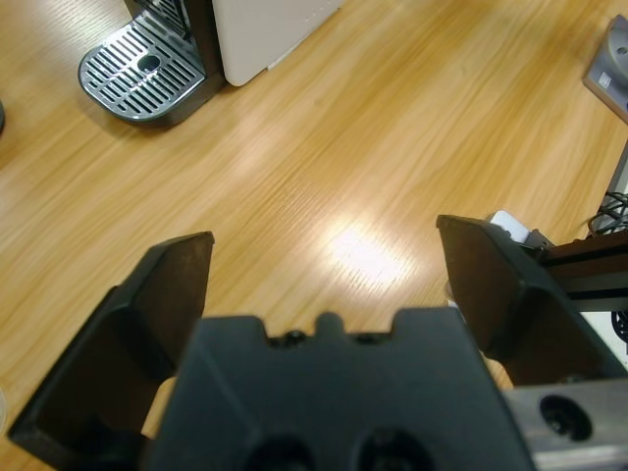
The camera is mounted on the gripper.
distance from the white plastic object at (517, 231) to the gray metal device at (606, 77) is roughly 29.4 cm
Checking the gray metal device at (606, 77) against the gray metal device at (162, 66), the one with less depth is the gray metal device at (162, 66).
